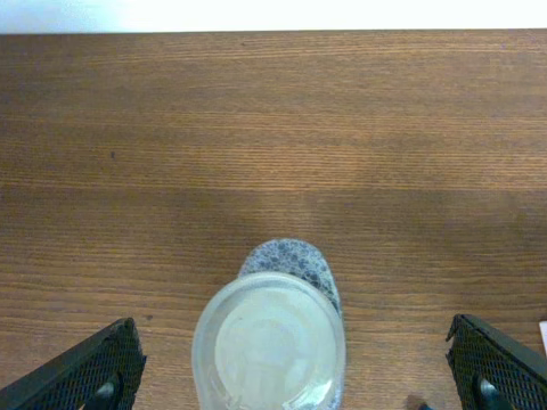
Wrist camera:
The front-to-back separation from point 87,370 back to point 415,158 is 19.6 cm.
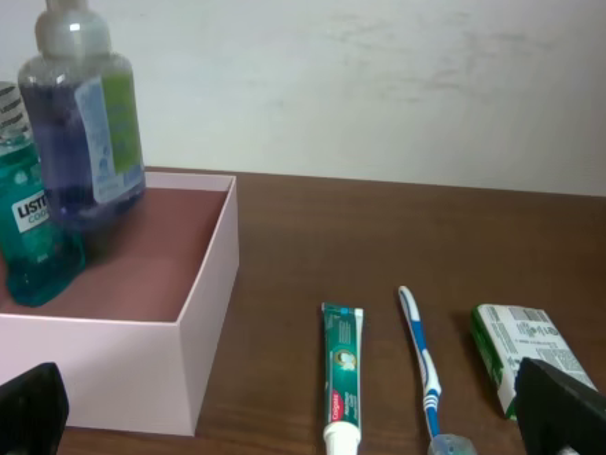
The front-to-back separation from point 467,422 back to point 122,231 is 12.5 cm.
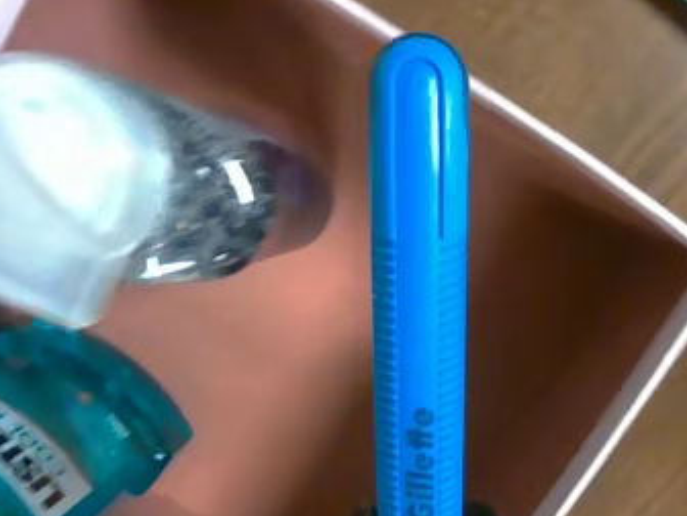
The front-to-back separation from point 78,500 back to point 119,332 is 8.1 cm.
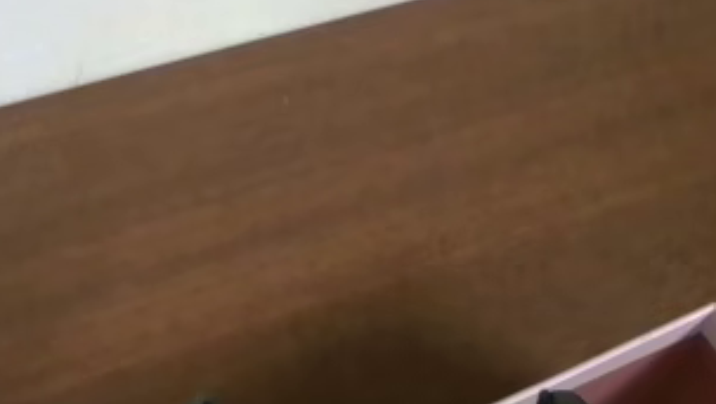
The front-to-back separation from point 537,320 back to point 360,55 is 8.2 cm.
